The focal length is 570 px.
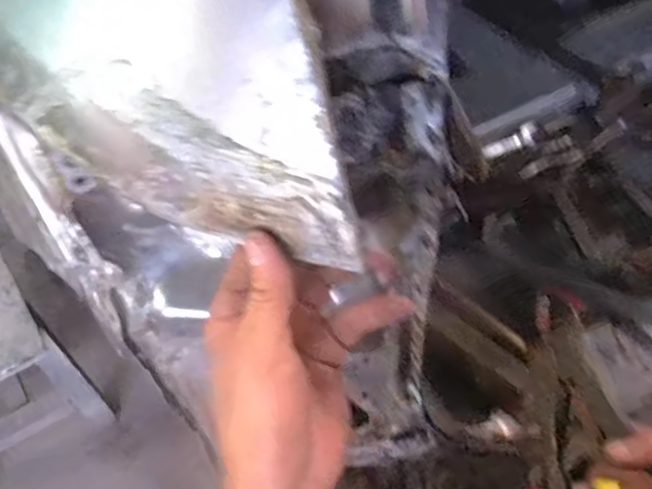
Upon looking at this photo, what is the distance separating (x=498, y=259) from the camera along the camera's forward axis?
831 mm

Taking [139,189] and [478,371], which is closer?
[139,189]

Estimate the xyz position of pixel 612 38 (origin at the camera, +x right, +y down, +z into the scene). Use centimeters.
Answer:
(53.2, -39.1, 110.5)

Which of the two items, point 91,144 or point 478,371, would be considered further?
point 478,371

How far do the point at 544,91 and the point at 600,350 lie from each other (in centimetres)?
58.7

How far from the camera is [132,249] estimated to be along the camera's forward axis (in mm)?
474

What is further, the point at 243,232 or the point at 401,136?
the point at 401,136

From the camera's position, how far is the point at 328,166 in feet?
0.842

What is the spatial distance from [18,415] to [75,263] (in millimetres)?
929

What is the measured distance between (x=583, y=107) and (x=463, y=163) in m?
0.312

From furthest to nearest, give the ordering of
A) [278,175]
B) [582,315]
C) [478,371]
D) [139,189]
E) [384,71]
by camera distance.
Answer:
1. [582,315]
2. [478,371]
3. [384,71]
4. [139,189]
5. [278,175]

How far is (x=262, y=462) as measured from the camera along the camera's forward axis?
0.869 feet

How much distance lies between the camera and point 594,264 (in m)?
0.796

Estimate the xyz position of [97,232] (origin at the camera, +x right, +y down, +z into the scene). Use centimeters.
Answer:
(-19.4, -1.1, 46.3)

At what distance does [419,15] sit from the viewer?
0.321m

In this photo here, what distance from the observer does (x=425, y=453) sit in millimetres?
646

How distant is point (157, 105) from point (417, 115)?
0.547 ft

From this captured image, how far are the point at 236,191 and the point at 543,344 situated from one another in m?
0.369

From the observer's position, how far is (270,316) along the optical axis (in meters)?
0.270

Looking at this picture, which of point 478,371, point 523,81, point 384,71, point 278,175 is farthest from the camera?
point 523,81

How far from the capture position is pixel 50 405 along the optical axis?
1232 millimetres

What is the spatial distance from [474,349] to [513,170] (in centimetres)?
37.0

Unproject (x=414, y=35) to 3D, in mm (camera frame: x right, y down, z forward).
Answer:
(50, -122, 328)
